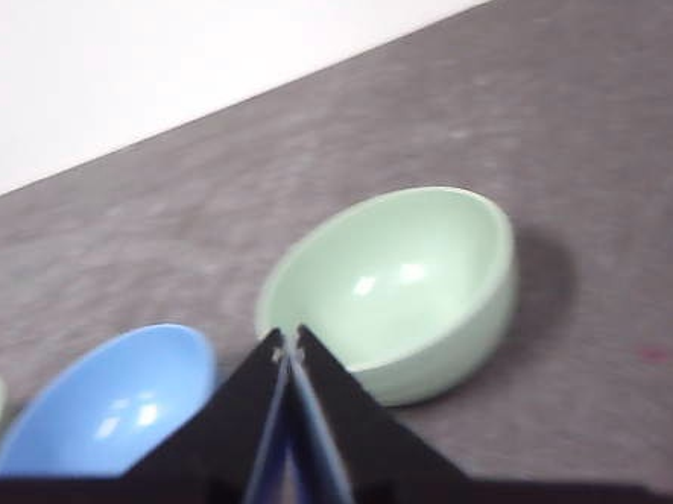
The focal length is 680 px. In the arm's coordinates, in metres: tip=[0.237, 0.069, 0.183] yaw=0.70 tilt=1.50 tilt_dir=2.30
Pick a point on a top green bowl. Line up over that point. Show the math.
Top green bowl: at (401, 283)
Spot straight below the gripper: below the picture
Offset right in the picture ≈ 0.007 m
Offset up in the picture ≈ 0.238 m
Picture right, in the arm's axes = (cos(yaw), sin(yaw)) = (cos(0.70), sin(0.70)) = (0.765, 0.644)
Picture up, in the arm's axes = (-sin(yaw), cos(yaw)) = (-0.644, 0.765)
Move = offset right * picture right + offset up * picture up = 0.007 * (0.765, 0.644) + 0.238 * (-0.644, 0.765) = (-0.148, 0.187) m
Goal = tip + move = (0.237, 0.069) + (-0.148, 0.187) = (0.089, 0.256) m
Distance to move = sqrt((-0.148)^2 + 0.187^2) = 0.238 m
Lined up to begin with (within 0.02 m)? 0.238 >= 0.02, so no
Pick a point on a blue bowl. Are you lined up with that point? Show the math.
Blue bowl: at (120, 398)
Spot straight below the gripper: below the picture
Offset right in the picture ≈ -0.178 m
Offset up in the picture ≈ 0.222 m
Picture right, in the arm's axes = (cos(yaw), sin(yaw)) = (cos(0.70), sin(0.70)) = (0.765, 0.644)
Picture up, in the arm's axes = (-sin(yaw), cos(yaw)) = (-0.644, 0.765)
Move = offset right * picture right + offset up * picture up = -0.178 * (0.765, 0.644) + 0.222 * (-0.644, 0.765) = (-0.279, 0.055) m
Goal = tip + move = (0.237, 0.069) + (-0.279, 0.055) = (-0.042, 0.124) m
Distance to move = sqrt((-0.279)^2 + 0.055^2) = 0.284 m
Lined up (within 0.02 m)? 0.284 >= 0.02, so no
